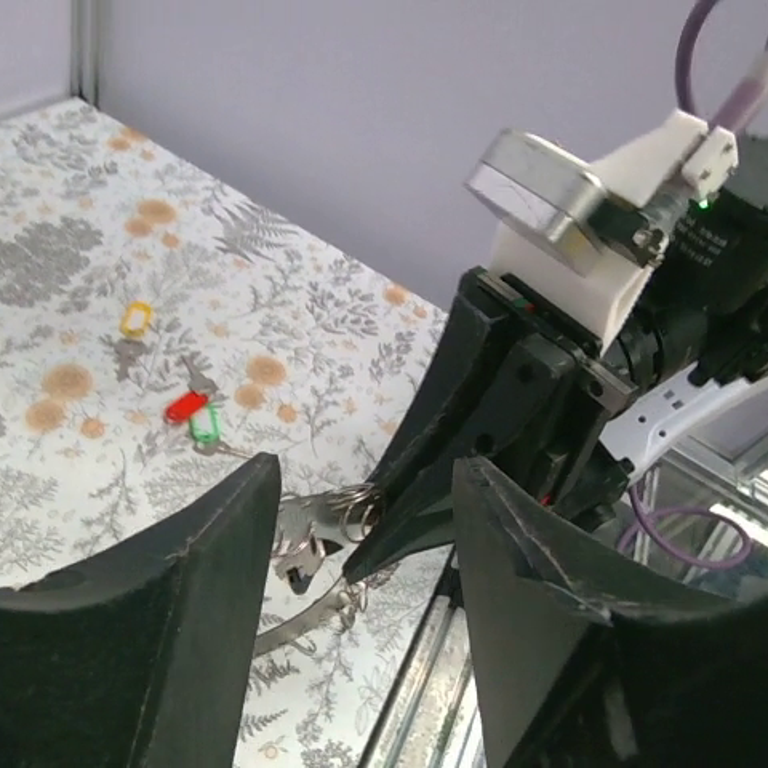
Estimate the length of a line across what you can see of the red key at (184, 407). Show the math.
True size ≈ 4.0 cm
Edges: (168, 421), (201, 394)
Size in the image = √((201 - 168)² + (421 - 394)²) = 43 px
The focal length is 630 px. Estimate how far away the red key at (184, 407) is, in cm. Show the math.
Depth = focal length × true size / size in the image = 630 × 4.0 / 43 = 58.6 cm
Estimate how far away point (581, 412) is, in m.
0.235
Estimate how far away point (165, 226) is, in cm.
72.1
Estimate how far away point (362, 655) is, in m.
0.475
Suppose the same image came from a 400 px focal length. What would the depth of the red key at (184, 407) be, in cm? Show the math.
Depth = focal length × true size / size in the image = 400 × 4.0 / 43 = 37.2 cm
